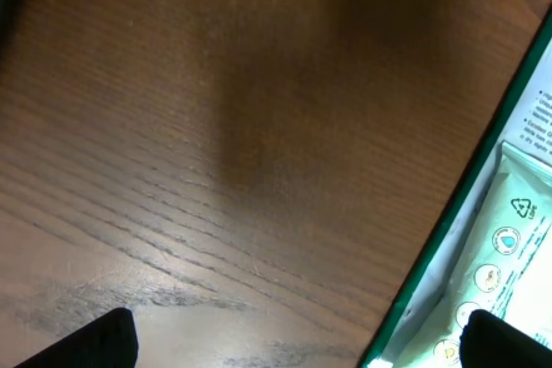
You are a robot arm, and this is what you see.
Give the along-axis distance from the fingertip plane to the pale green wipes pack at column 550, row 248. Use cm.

8.3

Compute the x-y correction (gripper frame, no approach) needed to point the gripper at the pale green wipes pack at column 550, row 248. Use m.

right: 0.117, then down: 0.034

